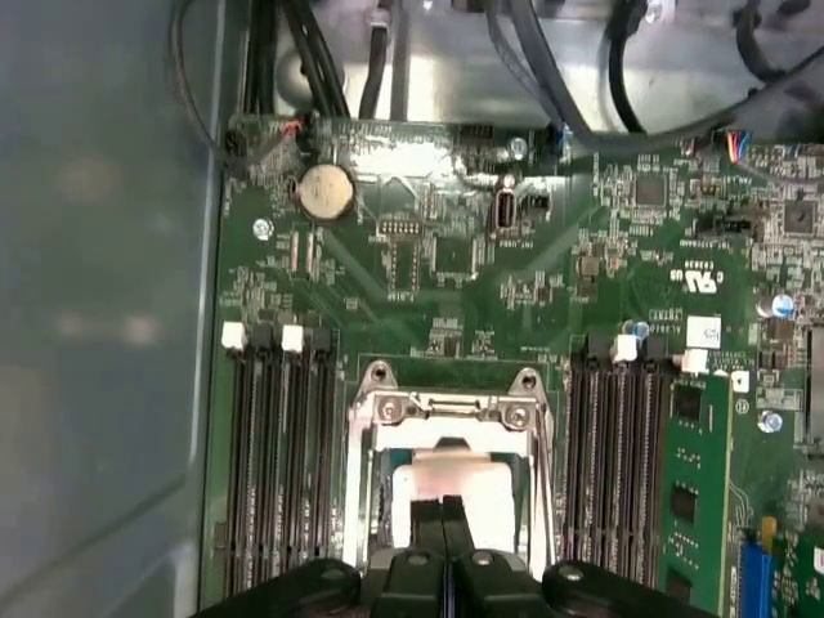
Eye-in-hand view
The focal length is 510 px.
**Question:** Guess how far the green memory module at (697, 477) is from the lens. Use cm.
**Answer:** Approx. 16.9 cm.

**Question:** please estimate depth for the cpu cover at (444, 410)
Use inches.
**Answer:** Approx. 7.3 in.

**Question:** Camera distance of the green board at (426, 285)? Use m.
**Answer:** Approx. 0.192 m.

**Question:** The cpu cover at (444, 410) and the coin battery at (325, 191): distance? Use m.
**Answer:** Approx. 0.091 m.

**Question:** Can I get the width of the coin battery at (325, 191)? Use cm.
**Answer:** Approx. 2.1 cm.

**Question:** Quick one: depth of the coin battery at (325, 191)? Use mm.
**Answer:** Approx. 187 mm.

